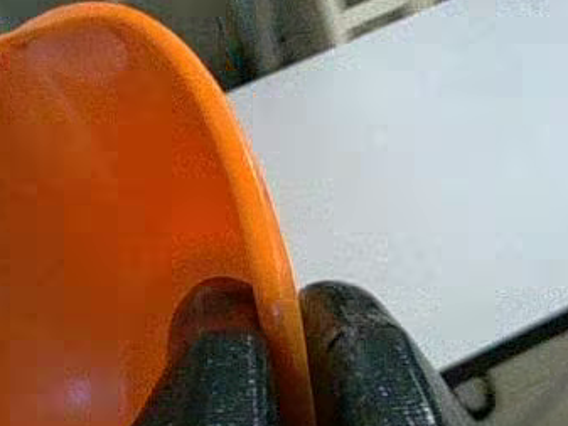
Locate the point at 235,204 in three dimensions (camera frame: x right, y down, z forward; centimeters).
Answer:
(-0.6, -0.1, 8.4)

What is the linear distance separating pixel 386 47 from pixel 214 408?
2.781 ft

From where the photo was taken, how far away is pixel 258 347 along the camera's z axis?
7.1 centimetres

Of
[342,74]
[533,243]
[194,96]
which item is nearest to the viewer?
[194,96]

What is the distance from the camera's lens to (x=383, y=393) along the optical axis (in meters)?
0.066

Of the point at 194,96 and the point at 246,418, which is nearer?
the point at 246,418

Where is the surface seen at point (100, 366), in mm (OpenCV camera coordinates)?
(-50, 42, 180)

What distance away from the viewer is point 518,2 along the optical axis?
859mm

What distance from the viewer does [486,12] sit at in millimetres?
868

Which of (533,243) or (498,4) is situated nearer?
(533,243)

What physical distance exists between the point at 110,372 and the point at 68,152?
0.063 m

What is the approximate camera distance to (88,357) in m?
0.181

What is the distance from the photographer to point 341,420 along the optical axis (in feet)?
0.217

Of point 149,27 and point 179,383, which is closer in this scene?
point 179,383

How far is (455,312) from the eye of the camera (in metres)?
0.345

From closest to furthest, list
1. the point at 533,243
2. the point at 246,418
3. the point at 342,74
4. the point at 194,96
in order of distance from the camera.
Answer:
the point at 246,418 → the point at 194,96 → the point at 533,243 → the point at 342,74

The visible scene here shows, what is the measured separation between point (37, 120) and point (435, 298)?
10.13 inches

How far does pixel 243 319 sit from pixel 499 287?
30.0 centimetres

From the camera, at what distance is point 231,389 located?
0.211ft

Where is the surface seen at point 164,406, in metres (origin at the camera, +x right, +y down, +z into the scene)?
(-0.012, 0.019, 0.065)

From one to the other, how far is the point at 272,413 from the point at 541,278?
1.022 ft

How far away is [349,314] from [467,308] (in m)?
0.279

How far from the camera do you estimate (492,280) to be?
0.358 metres
